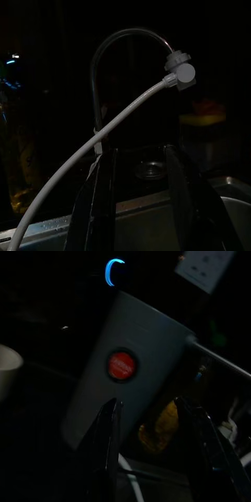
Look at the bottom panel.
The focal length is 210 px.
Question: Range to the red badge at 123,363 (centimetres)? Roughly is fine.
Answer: Somewhere near 26cm.

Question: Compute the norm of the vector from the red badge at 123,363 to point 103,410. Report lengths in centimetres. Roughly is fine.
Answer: Estimated: 17cm.

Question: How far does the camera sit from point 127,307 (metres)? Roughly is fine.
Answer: Close to 0.25m.

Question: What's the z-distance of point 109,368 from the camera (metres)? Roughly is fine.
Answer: It's roughly 0.26m from the lens.

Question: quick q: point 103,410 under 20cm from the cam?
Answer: yes

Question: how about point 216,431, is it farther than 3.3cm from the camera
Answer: yes

